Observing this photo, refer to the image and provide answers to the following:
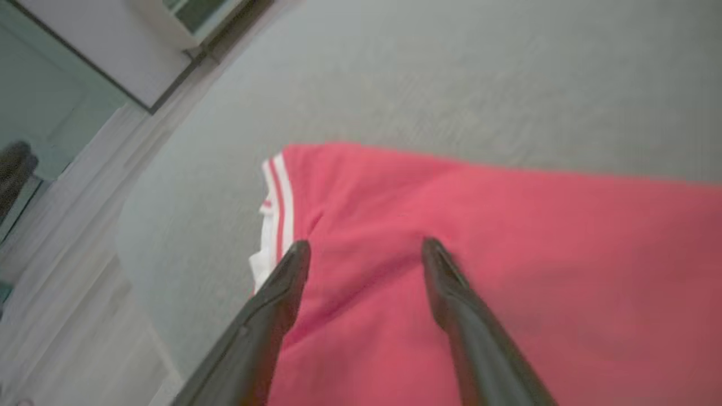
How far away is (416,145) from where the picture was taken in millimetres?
153

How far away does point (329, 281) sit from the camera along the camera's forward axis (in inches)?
4.86

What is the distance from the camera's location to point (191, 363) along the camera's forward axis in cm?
18.6

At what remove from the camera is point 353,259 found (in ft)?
0.40

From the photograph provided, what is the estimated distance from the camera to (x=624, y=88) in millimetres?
114

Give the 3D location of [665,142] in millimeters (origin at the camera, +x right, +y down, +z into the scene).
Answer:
(113, -31, 98)

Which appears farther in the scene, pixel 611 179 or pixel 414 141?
pixel 414 141

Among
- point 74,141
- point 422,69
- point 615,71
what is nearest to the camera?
point 615,71

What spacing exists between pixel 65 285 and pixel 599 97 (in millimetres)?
1920

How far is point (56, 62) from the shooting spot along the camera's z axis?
1734 mm

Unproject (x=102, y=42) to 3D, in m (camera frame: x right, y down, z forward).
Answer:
(-1.468, -1.039, 1.489)

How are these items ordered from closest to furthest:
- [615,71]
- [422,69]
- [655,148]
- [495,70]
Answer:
[655,148] → [615,71] → [495,70] → [422,69]

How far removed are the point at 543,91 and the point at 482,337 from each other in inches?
4.99

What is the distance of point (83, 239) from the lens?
139.1 centimetres

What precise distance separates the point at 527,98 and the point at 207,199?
24.9 centimetres

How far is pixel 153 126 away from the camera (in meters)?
1.67

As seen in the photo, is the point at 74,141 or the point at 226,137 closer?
the point at 226,137

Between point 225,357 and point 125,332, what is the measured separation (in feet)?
3.80

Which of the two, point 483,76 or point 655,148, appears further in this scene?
point 483,76

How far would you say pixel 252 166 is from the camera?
0.751ft

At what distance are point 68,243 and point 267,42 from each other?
187.1cm

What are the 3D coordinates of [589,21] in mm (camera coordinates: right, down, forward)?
(120, -107, 139)

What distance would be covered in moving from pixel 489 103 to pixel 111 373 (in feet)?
3.96
